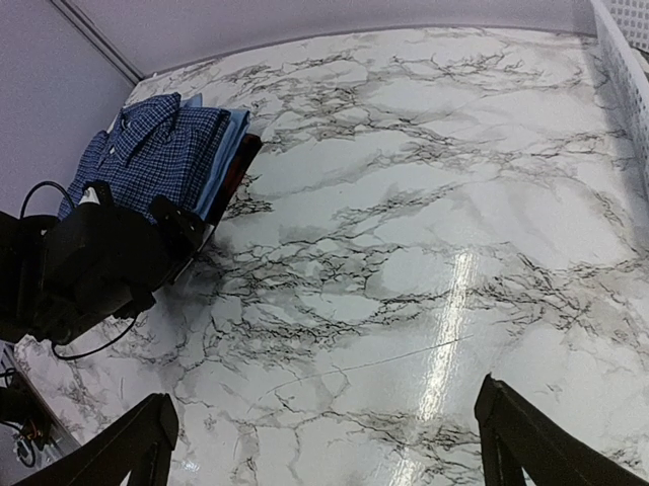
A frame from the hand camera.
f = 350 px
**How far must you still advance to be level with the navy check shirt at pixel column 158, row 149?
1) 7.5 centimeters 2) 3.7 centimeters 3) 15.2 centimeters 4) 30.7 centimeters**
4

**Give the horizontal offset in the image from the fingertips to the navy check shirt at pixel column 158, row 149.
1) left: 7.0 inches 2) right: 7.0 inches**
1

